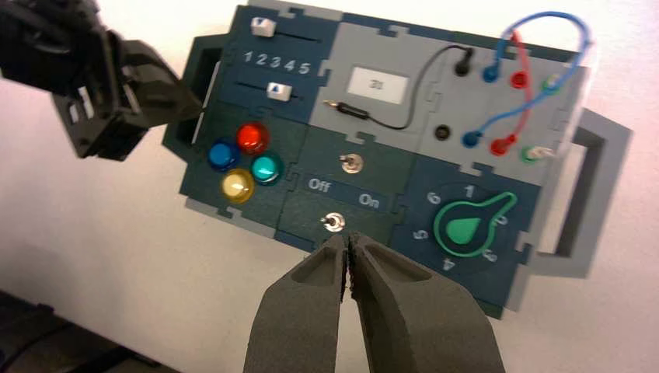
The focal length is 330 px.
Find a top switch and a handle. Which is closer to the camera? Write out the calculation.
Top switch: at (264, 25), depth ~ 30.5 cm
Handle: at (600, 135), depth ~ 25.0 cm
Depths: 25.0 < 30.5
Closer to the camera: handle
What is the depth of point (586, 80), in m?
0.26
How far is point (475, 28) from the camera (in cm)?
35.8
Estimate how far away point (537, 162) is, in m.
0.26
